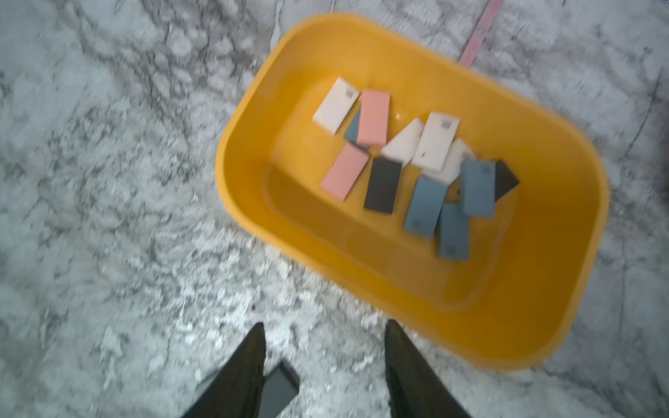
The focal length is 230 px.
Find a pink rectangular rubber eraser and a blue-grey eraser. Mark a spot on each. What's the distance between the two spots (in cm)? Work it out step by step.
Pink rectangular rubber eraser: at (351, 160), depth: about 21.2 cm
Blue-grey eraser: at (428, 196), depth: about 20.0 cm
Difference in the image plane: about 7.2 cm
Depth difference = 21.2 - 20.0 = 1.2 cm
Straight-line distance = sqrt(difference in the image plane^2 + depth difference^2) = sqrt(7.2^2 + 1.2^2) = 7.3 cm
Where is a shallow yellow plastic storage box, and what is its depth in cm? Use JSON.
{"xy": [493, 305], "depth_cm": 18.5}
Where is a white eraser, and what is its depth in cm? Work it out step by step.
Pixel: (331, 114)
Opposite edges: (322, 127), (350, 84)
Span in pixels = sqrt((350 - 322)^2 + (127 - 84)^2) = 51 px
Real span: about 4.7 cm
Distance = focal length * real span / span in pixels = 230 * 4.7 / 51 = 21.2 cm
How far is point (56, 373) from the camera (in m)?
0.20
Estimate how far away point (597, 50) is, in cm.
24.4
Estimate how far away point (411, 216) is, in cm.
20.1
